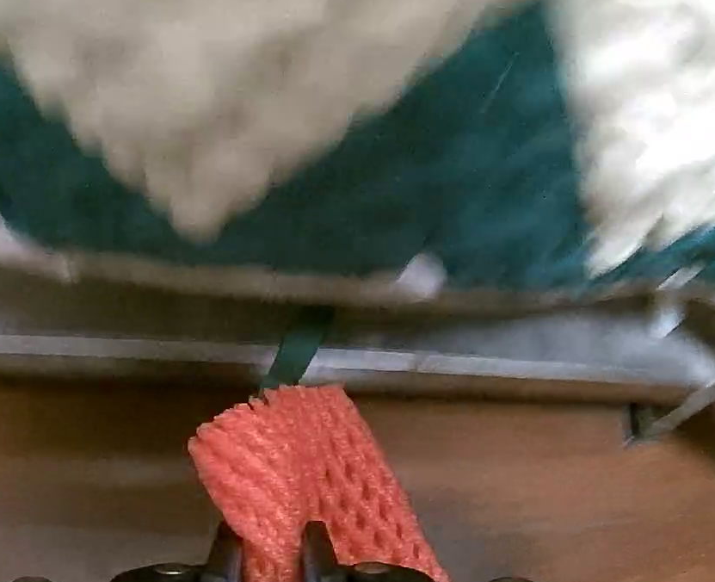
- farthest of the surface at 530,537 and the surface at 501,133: The surface at 530,537
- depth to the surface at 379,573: 9.8 centimeters
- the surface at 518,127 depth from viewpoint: 15.1 centimeters
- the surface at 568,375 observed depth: 36.3 centimeters
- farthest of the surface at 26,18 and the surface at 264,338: The surface at 264,338
